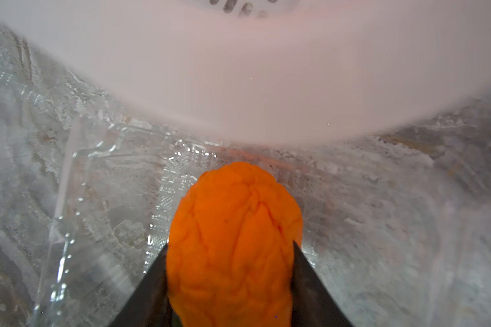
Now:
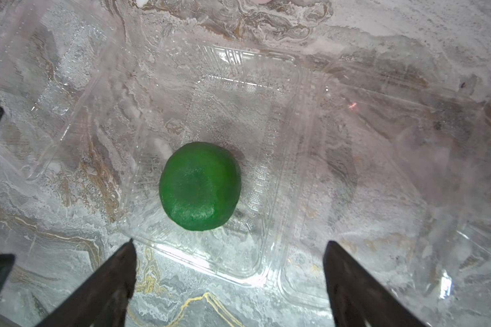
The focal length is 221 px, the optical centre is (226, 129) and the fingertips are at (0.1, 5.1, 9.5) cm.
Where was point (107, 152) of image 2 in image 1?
[19, 273]
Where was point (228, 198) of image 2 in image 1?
out of view
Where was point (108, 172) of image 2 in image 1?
[25, 307]
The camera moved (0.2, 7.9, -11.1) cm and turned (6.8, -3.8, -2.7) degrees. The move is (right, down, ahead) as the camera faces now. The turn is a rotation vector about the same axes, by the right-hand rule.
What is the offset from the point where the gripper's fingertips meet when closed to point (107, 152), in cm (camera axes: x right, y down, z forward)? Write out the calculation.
In image 1: (19, 273)
Lens distortion: small
With the camera's turn undone = (19, 273) rotated by (-6.8, 3.8, 2.7) degrees = (22, 293)
Disparity in y = 293 - 152 = 141 px
Pixels from centre = 293 - 129 = 164 px
Depth = (focal length * move down - pixels from centre * move ahead) / disparity = (221 * 7.9 - 164 * (-11.1)) / 141 = (1745.9 - (-1820.4)) / 141 = 3566.3 / 141 = 25.3 cm
Right of the camera: about -13.7 cm
Down from the camera: about 2.5 cm
From the fingertips = (right, down, depth) - fingertips = (-13.7, 2.5, 25.3) - (0.1, 5.1, 9.5) = (-13.8, -2.6, 15.8) cm
Between the fingers? no
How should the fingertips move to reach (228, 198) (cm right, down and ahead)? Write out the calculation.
In image 1: out of view, so can't triangulate
Depth by eye: about 17.6 cm
Right of the camera: about 0.2 cm
Down from the camera: about 5.2 cm
From the fingertips = (right, down, depth) - fingertips = (0.2, 5.2, 17.6) - (0.1, 5.1, 9.5) = (0.1, 0.1, 8.1) cm
Between the fingers? no
